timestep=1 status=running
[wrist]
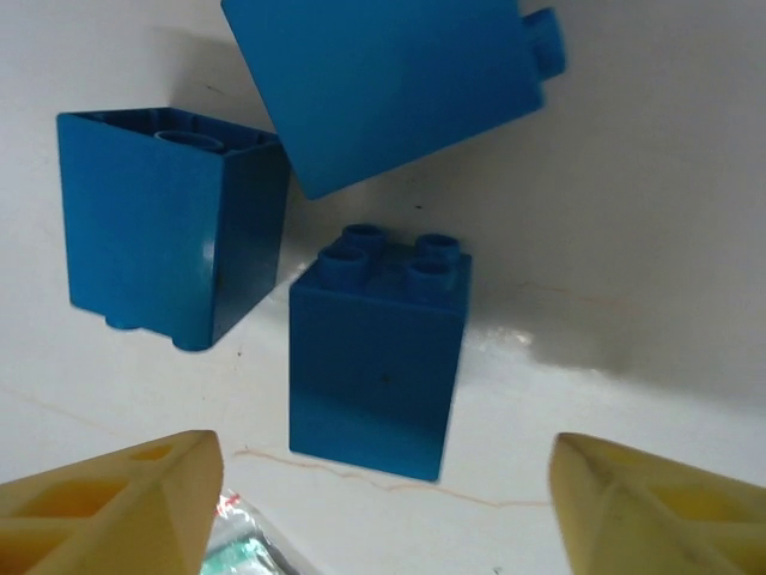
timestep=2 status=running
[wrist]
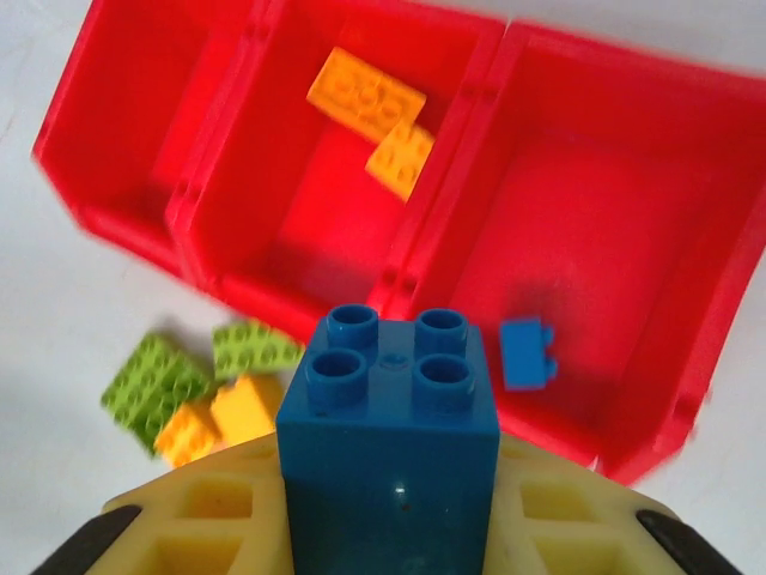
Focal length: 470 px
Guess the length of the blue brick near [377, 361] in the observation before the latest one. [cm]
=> 5.1cm
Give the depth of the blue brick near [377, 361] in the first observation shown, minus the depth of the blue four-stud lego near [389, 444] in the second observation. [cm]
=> 2.2cm
